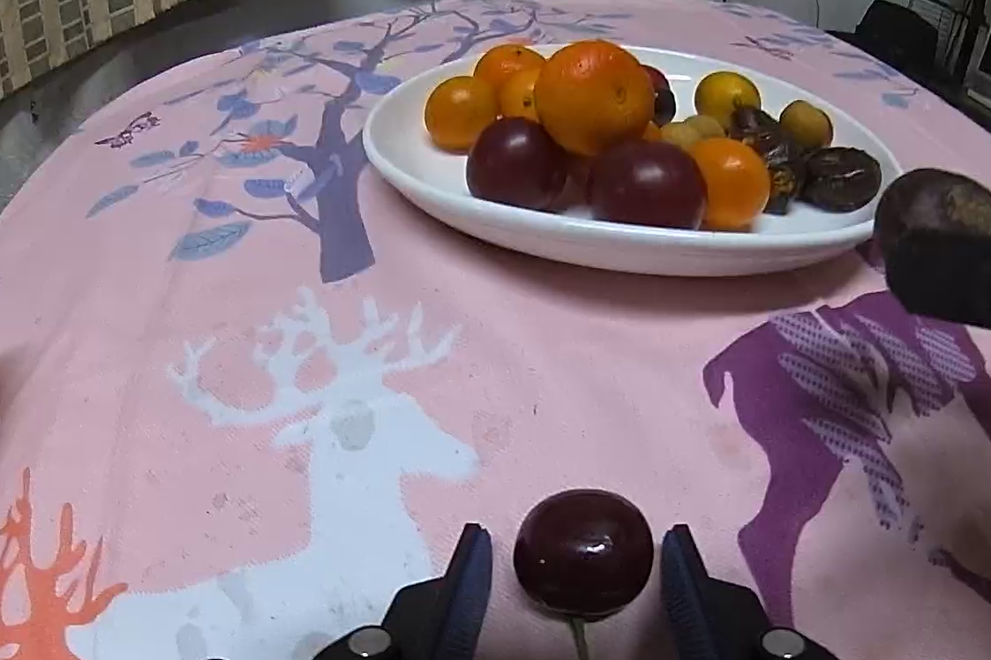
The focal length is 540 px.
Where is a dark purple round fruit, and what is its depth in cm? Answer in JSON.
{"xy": [583, 553], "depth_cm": 10.6}
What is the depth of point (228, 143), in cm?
26.9
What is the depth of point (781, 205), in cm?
20.8
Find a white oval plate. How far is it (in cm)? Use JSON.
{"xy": [633, 243], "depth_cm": 14.9}
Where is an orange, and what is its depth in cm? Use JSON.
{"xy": [593, 92], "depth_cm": 15.8}
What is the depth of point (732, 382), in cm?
16.1
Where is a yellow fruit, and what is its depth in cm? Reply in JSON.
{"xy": [721, 92], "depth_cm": 24.9}
